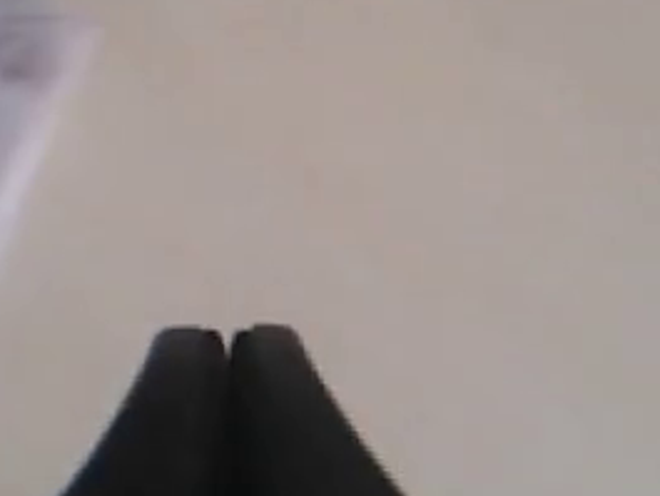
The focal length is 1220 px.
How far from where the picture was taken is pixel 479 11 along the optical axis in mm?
371

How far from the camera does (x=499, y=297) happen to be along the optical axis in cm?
35.3

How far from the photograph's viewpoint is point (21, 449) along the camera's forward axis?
27.4 cm

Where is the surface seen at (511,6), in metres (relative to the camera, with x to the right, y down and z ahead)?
(0.056, -0.074, 0.378)

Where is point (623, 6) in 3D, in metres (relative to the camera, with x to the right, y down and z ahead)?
(0.096, -0.079, 0.404)

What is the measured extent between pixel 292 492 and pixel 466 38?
29.1 cm

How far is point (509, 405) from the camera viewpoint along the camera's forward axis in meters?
0.349

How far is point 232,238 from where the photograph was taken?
1.021 ft

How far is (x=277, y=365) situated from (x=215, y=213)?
0.666ft

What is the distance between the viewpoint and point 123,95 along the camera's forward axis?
0.988 feet

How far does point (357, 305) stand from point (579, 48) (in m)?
0.122

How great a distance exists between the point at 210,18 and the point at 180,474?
0.793 feet

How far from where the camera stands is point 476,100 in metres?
0.363

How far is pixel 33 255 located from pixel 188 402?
0.191 metres

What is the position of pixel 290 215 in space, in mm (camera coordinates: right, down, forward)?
(-10, -8, 322)

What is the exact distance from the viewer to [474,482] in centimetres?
33.8

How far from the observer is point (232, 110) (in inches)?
12.51
